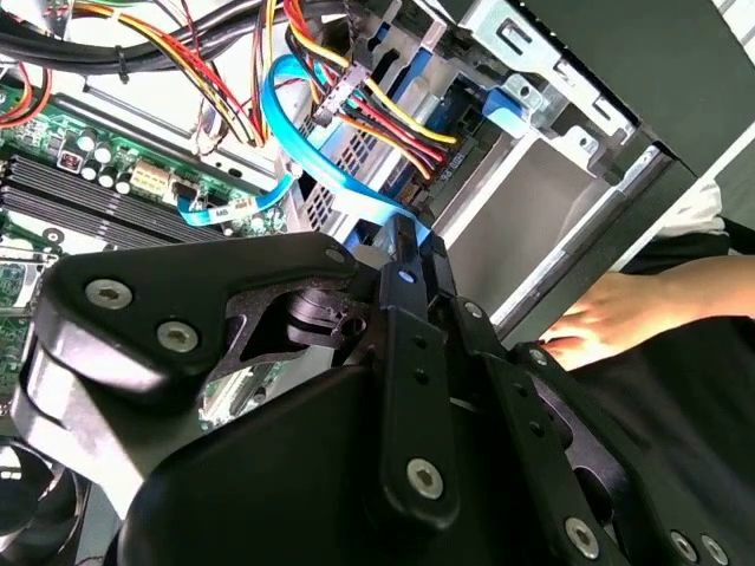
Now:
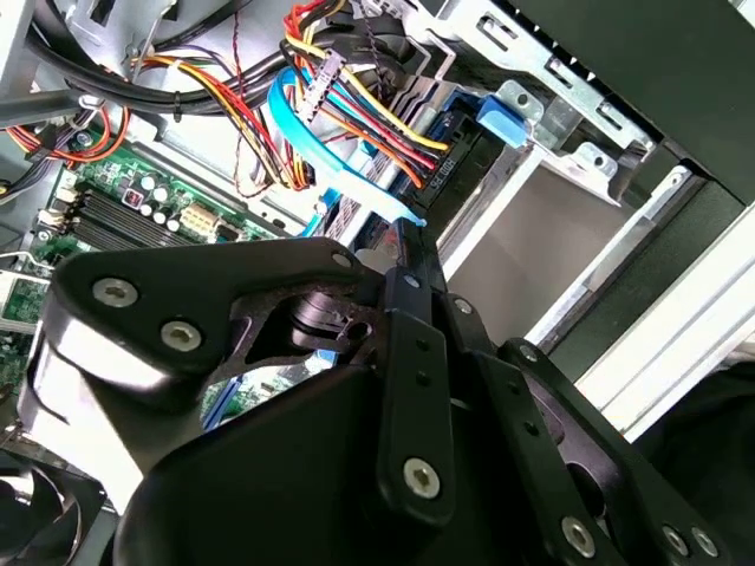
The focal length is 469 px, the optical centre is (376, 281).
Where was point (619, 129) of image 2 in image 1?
[608, 119]
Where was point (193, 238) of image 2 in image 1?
[144, 197]
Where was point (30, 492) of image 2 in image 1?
[16, 465]
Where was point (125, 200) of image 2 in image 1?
[61, 163]
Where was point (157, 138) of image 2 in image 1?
[85, 89]
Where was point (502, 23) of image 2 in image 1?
[520, 28]
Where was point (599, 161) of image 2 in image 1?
[584, 141]
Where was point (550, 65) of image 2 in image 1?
[557, 66]
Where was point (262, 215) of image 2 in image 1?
[217, 165]
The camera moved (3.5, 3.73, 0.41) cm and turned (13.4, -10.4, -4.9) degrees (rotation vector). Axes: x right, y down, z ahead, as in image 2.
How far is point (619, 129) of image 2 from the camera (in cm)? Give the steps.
In image 1: (608, 119)
Lens distortion: small
Corrected for the turn = (608, 119) rotated by (-13.4, 10.4, 4.9) degrees = (720, 248)
Parallax in y = 248 - 129 = 119 px
Pixels from centre = 248 - 281 = -33 px
Depth = (focal length · move down - pixels from centre · move ahead) / parallax = (469 · 3.73 - (-33) · 0.41) / 119 = (1749.37 - (-13.53)) / 119 = 1762.9 / 119 = 14.8 cm
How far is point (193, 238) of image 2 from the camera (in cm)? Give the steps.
In image 1: (144, 197)
Lens distortion: small
Corrected for the turn = (144, 197) rotated by (-13.4, 10.4, 4.9) degrees = (248, 295)
Parallax in y = 295 - 238 = 57 px
Pixels from centre = 295 - 281 = 14 px
Depth = (focal length · move down - pixels from centre · move ahead) / parallax = (469 · 3.73 - 14 · 0.41) / 57 = (1749.37 - 5.74) / 57 = 1743.63 / 57 = 30.6 cm
